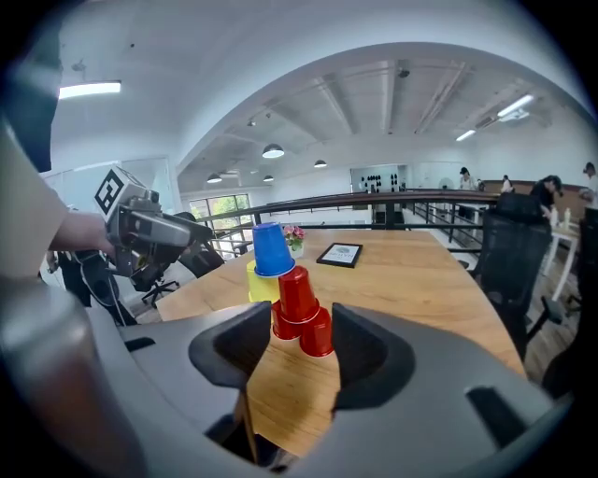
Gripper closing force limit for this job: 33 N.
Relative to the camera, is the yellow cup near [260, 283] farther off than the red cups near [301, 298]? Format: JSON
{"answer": true}
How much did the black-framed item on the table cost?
I can't tell its price from the photo.
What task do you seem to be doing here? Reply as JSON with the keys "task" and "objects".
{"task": "stacking or unstacking cups", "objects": ["red cups", "blue cup", "yellow cup"]}
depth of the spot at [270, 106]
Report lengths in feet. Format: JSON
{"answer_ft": 8.5}
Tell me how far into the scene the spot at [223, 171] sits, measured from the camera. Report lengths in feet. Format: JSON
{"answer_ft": 16.0}
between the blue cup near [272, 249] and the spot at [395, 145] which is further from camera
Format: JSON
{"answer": "spot at [395, 145]"}
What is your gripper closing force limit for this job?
33 N
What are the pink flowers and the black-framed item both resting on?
They are both resting on the wooden table.
